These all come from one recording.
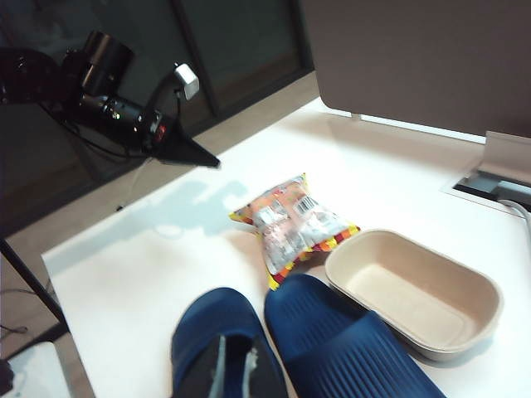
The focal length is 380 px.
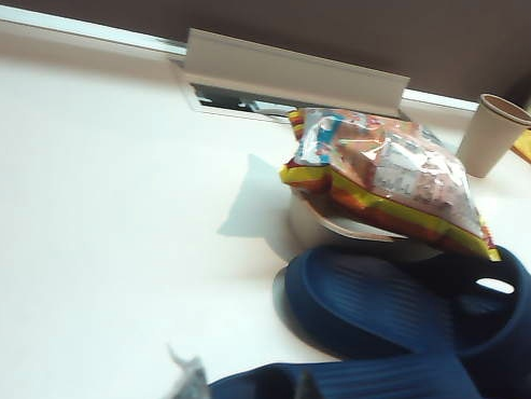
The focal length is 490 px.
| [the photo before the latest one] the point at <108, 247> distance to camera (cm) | 70.7 |
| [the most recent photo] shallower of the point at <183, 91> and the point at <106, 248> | point at <106, 248> |
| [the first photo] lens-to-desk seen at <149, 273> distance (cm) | 61.1 |
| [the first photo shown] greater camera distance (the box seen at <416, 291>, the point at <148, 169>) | point at <148, 169> |
